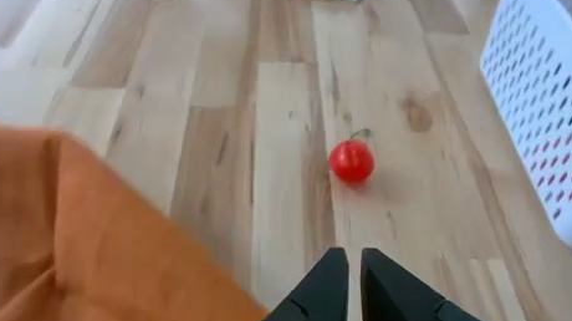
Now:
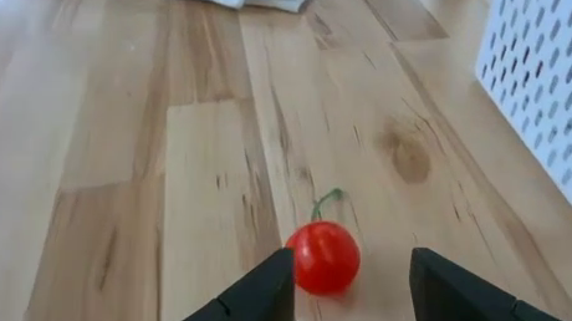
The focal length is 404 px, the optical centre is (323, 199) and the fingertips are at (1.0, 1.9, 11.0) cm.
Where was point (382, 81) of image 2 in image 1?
[410, 62]
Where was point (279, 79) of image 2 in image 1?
[337, 51]
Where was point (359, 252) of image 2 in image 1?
[374, 163]
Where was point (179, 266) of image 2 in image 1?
[264, 161]
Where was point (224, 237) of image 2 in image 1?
[292, 147]
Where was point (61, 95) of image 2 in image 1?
[186, 44]
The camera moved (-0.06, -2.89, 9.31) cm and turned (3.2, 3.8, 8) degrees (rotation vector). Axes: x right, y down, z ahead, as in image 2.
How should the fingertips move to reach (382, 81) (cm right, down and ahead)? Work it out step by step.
In image 1: (410, 62)
Lens distortion: small, but there's too little parallax to triangulate reliably
Depth by eye ≈ 22.8 cm
Right of the camera = (x - centre x) × depth / focal length = (382 - 323) × 22.8 / 404 = 3.3 cm
Down from the camera = (y - centre y) × depth / focal length = (81 - 199) × 22.8 / 404 = -6.7 cm
From the fingertips = (right, down, depth) - fingertips = (3.3, -6.7, 22.8) - (1.0, 1.9, 11.0) = (2.3, -8.6, 11.8) cm
If I closed now, would that point be between the fingertips? no
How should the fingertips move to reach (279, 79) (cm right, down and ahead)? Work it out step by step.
In image 1: (337, 51)
Lens distortion: small, but there's too little parallax to triangulate reliably
Depth by eye ≈ 22.6 cm
Right of the camera = (x - centre x) × depth / focal length = (279 - 323) × 22.6 / 404 = -2.5 cm
Down from the camera = (y - centre y) × depth / focal length = (79 - 199) × 22.6 / 404 = -6.7 cm
From the fingertips = (right, down, depth) - fingertips = (-2.5, -6.7, 22.6) - (1.0, 1.9, 11.0) = (-3.5, -8.6, 11.6) cm
If I closed now, would that point be between the fingertips? no
